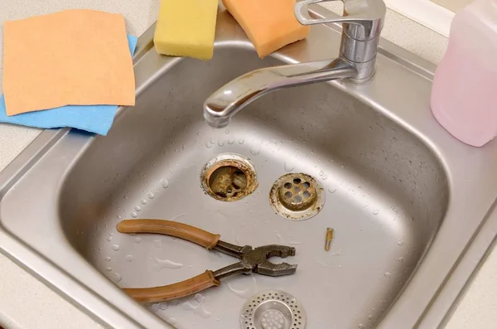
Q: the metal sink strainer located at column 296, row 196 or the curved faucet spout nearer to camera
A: curved faucet spout
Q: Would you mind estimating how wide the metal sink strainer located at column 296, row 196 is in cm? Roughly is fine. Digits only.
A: 7
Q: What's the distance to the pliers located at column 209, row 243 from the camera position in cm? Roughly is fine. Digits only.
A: 100
